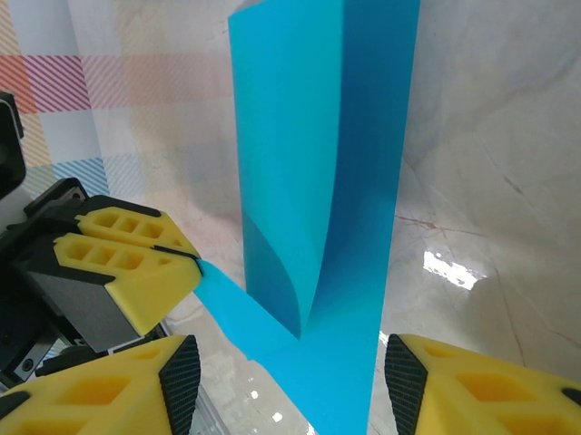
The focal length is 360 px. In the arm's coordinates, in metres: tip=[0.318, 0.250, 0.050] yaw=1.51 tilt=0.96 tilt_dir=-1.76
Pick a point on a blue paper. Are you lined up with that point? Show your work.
Blue paper: at (321, 67)
Where the gripper would land if lowered vertically: (392, 302)
Error right in the image ≈ -0.030 m
Error up in the image ≈ 0.071 m
Image right, in the arm's axes = (cos(yaw), sin(yaw)) = (cos(1.51), sin(1.51)) = (0.061, 0.998)
Image up, in the arm's axes = (-sin(yaw), cos(yaw)) = (-0.998, 0.061)
Move = error right × image right + error up × image up = -0.030 × (0.061, 0.998) + 0.071 × (-0.998, 0.061) = (-0.073, -0.026) m
Target = tip + move = (0.318, 0.250) + (-0.073, -0.026) = (0.245, 0.224) m
Length of the move = √((-0.073)² + (-0.026)²) = 0.077 m
Lined up (within 0.02 m)? 0.077 ≥ 0.02, so no
